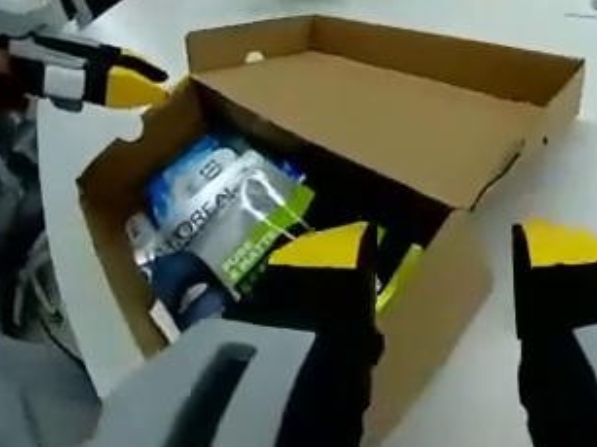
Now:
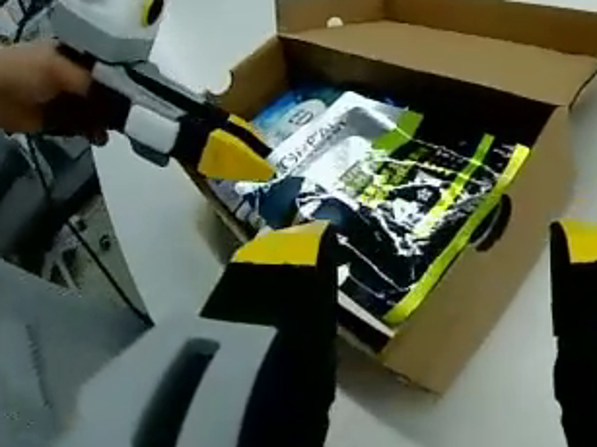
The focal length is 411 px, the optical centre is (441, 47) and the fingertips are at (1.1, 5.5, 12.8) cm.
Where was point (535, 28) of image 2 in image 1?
[472, 69]
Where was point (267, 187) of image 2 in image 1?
[161, 258]
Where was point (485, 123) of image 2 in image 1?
[383, 208]
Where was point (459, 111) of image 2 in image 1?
[357, 189]
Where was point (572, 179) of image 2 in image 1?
[489, 278]
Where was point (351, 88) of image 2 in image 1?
[255, 144]
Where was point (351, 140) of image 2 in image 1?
[244, 211]
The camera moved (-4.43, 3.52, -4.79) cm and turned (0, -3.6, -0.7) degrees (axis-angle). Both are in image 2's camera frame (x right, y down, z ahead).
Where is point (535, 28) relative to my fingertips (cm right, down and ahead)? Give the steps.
Match in image 1: (472, 69)
Lens distortion: small
With the camera's turn undone = (472, 69) rotated by (0, 3.6, 0.7) degrees = (498, 70)
Parallax in y = 70 − 28 = 42 px
Pixels from centre = 70 − 47 = 23 px
Depth = (focal length × move down − pixels from centre × move ahead) / parallax = (411 × 3.52 − 23 × (-4.79)) / 42 = (1446.72 − (-110.17)) / 42 = 1556.89 / 42 = 37.1 cm
Right of the camera ≈ 8.7 cm
Down from the camera ≈ -1.8 cm
From the fingertips = (right, down, depth) − fingertips = (8.7, -1.8, 37.1) − (1.1, 5.5, 12.8) = (7.6, -7.3, 24.3) cm
Between the fingers? no
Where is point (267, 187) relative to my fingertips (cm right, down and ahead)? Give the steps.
Match in image 1: (161, 258)
Lens distortion: too large to triangulate
Depth ≈ 23.6 cm
Right of the camera ≈ -11.2 cm
Down from the camera ≈ 9.0 cm
From the fingertips = (right, down, depth) − fingertips = (-11.2, 9.0, 23.6) − (1.1, 5.5, 12.8) = (-12.3, 3.5, 10.8) cm
Between the fingers? no
